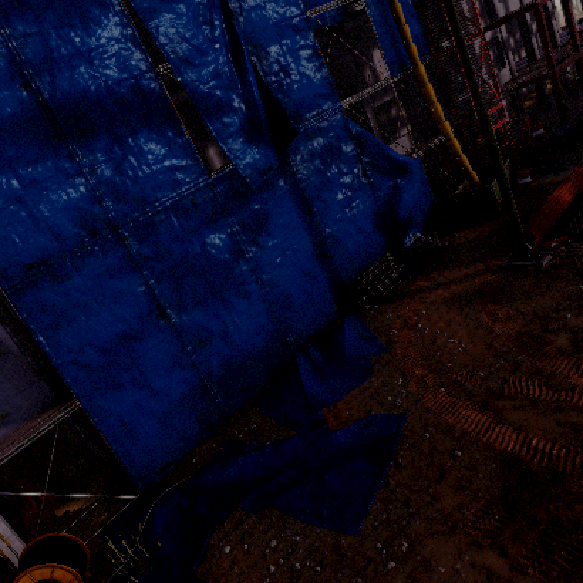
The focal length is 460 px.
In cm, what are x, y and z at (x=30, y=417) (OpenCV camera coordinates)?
(-901, 434, 1462)

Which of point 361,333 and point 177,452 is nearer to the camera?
point 177,452

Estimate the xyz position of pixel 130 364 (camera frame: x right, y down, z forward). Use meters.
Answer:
(-5.37, 2.42, 14.45)

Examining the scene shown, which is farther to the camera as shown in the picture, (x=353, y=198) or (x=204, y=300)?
(x=353, y=198)

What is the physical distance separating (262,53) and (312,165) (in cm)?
480

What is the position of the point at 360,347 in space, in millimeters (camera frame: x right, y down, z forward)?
(2445, 2084, 17260)

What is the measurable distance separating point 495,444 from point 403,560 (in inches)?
142

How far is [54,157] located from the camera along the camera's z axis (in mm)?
13022

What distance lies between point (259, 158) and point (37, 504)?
1481 centimetres

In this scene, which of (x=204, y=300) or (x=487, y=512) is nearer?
(x=487, y=512)

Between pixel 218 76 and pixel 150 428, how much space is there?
12767mm

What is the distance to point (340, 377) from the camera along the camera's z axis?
16.3 m

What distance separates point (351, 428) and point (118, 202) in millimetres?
10098

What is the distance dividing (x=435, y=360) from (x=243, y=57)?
12741 mm

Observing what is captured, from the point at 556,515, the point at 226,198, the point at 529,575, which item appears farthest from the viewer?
the point at 226,198

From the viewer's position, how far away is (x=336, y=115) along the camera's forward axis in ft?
68.0

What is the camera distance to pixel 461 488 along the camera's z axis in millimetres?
10699

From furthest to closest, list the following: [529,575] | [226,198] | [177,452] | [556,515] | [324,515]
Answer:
[226,198], [177,452], [324,515], [556,515], [529,575]

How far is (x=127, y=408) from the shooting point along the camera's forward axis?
14361 mm

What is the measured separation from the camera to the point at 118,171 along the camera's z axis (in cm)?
1430

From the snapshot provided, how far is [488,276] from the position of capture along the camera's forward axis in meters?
18.7

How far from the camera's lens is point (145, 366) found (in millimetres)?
14799

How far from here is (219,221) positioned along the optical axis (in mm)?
16737
